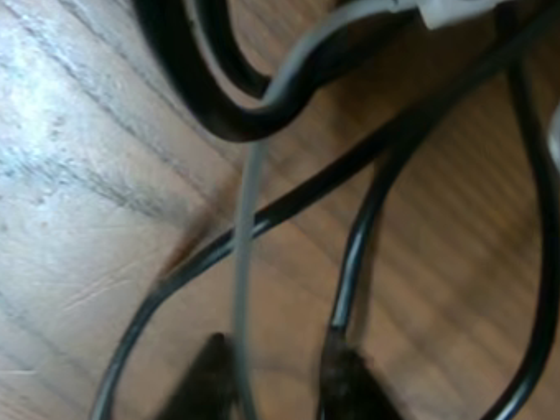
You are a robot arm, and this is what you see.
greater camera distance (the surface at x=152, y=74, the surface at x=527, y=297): the surface at x=527, y=297
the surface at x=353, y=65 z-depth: 13.0 centimeters
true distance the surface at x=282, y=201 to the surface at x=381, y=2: 5.7 centimeters
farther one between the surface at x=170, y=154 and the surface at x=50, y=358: the surface at x=50, y=358
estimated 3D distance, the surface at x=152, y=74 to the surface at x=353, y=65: 4.9 centimeters
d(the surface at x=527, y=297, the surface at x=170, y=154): 11.7 centimeters
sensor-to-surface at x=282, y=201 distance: 14.7 centimeters
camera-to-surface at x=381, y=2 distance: 11.9 centimeters
